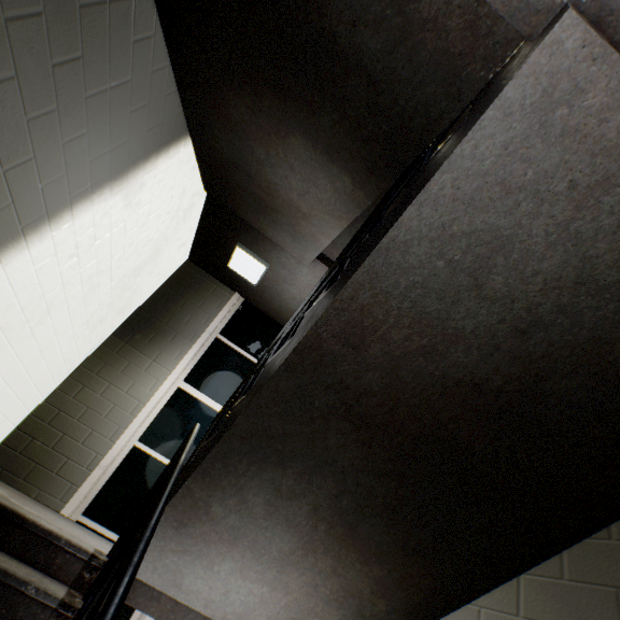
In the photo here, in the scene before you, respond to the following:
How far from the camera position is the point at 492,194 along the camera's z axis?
1.04 meters

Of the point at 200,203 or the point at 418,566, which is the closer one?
the point at 418,566

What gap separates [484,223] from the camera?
1069 mm

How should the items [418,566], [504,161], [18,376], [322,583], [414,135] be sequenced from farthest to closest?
[18,376], [322,583], [418,566], [414,135], [504,161]

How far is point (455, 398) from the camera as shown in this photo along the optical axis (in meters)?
1.29

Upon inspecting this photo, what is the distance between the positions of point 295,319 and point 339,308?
3.96ft

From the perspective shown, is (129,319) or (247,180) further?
(129,319)

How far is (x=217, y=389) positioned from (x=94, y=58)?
388 cm

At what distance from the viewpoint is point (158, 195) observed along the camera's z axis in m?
3.12

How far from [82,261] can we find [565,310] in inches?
119

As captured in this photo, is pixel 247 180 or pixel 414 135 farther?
pixel 247 180

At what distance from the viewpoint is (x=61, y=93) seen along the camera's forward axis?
1.61 metres

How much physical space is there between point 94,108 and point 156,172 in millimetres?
1009

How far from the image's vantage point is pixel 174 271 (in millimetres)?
5098

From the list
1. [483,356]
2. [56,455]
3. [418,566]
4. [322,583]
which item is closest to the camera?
[483,356]

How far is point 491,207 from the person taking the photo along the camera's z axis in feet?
3.45

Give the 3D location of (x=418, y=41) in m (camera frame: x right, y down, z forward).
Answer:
(0.37, -0.93, 1.23)

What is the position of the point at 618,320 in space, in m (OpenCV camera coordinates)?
(0.99, 0.03, 1.13)

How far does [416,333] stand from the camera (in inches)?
48.0

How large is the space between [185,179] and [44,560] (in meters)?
3.12

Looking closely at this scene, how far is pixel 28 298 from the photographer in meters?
2.33

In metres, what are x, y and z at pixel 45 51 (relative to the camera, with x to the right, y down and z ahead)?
(-1.08, -1.06, 1.42)

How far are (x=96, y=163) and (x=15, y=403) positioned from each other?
2469 mm
